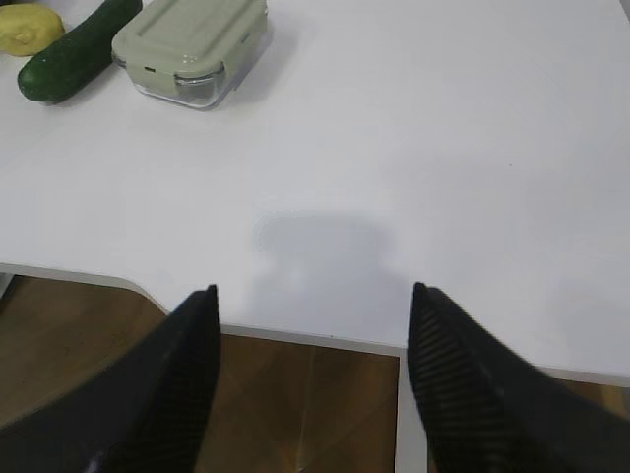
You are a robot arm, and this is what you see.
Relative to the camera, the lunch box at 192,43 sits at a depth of 0.400 m.
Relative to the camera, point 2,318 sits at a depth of 1.273 m.
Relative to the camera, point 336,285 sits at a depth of 0.341 m.
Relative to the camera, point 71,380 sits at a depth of 1.173 m.
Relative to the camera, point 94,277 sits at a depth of 0.345 m.
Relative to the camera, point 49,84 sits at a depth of 0.413 m.
